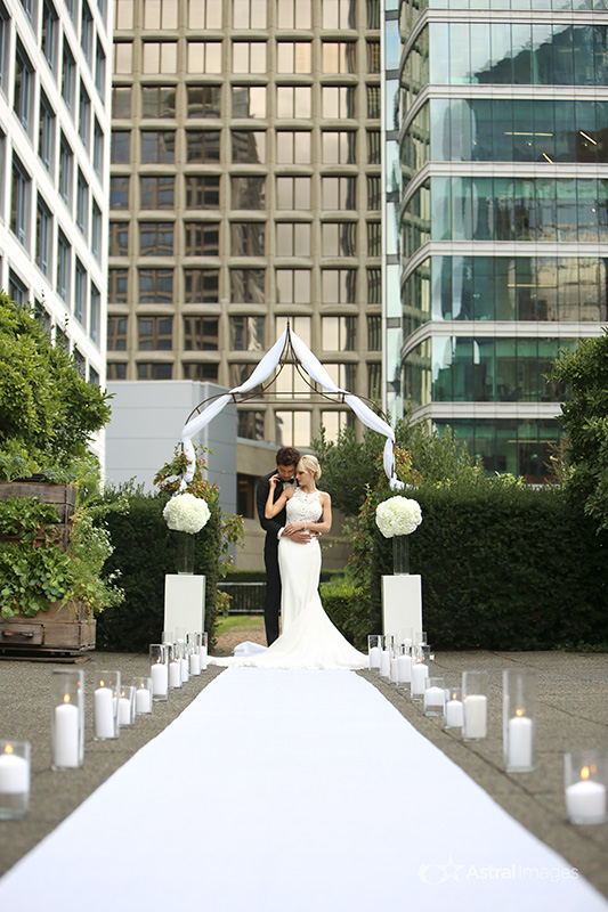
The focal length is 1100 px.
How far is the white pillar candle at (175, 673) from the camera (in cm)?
968.0
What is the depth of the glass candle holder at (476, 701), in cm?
603.9
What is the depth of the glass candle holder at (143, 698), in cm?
744.1
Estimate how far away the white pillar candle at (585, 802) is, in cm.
398.6
